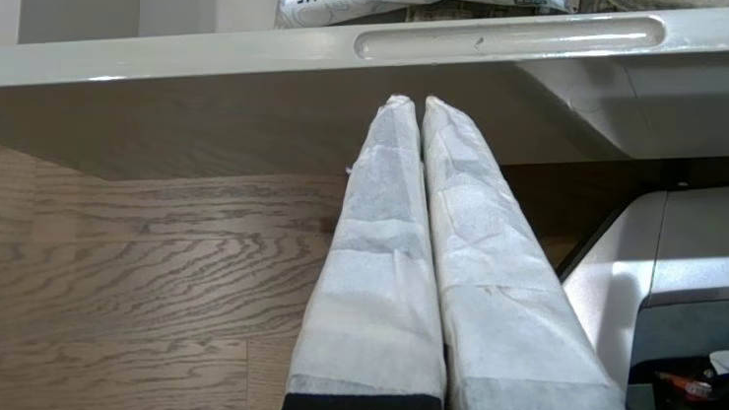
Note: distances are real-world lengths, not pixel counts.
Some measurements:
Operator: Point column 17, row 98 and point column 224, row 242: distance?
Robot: I get 0.596 metres.
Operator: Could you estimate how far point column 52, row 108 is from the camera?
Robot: The depth is 0.301 metres.
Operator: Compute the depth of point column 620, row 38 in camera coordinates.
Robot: It's 0.250 metres away.
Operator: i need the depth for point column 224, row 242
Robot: Somewhere near 0.873 metres.
